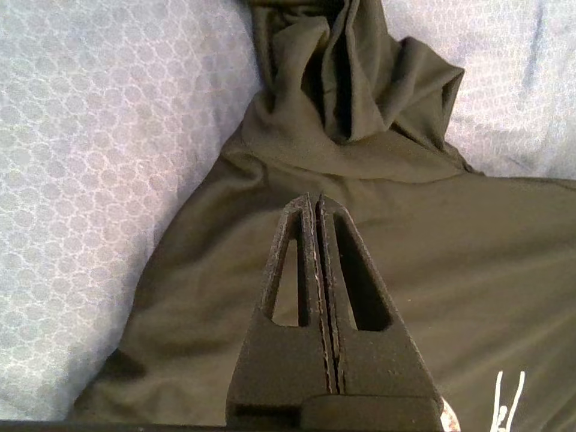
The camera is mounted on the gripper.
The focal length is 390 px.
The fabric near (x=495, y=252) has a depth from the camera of 27 cm.
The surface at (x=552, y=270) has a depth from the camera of 29 cm.
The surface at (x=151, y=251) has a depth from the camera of 18 cm.
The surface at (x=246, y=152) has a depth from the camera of 19 cm.
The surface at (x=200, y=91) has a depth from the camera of 18 cm.
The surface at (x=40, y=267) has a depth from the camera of 16 cm.
